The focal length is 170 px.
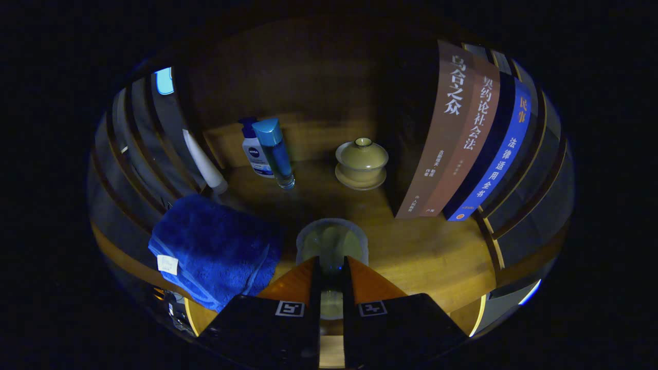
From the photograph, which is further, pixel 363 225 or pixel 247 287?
pixel 363 225

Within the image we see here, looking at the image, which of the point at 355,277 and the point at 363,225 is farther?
the point at 363,225

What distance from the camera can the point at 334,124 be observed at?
271mm

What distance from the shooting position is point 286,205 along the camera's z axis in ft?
0.865

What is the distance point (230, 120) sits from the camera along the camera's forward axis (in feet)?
0.811

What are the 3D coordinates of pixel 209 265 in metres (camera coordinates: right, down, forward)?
(-0.136, 0.093, 0.131)

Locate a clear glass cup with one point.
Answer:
(331,239)

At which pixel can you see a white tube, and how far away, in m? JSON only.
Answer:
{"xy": [205, 164], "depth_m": 0.233}

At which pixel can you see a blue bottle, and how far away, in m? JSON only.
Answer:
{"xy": [275, 151], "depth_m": 0.222}

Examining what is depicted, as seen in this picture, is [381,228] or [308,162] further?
[308,162]

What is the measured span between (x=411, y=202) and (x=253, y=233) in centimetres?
19.5

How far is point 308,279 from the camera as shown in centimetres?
9.1

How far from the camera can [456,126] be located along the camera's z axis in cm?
10.7

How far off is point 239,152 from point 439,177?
362mm

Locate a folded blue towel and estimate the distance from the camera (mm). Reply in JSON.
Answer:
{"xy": [216, 252], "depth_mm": 143}

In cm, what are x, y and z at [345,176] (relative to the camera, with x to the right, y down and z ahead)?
(2.0, -2.9, 26.5)

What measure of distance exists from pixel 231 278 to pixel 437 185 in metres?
0.260

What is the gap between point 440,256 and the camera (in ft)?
0.590

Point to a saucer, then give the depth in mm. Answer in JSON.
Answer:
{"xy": [361, 185], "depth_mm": 264}

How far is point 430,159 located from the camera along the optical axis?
14.2 centimetres

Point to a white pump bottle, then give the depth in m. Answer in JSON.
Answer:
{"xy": [253, 151], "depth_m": 0.256}

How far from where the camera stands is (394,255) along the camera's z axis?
19.2cm

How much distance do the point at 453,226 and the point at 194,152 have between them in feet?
1.462
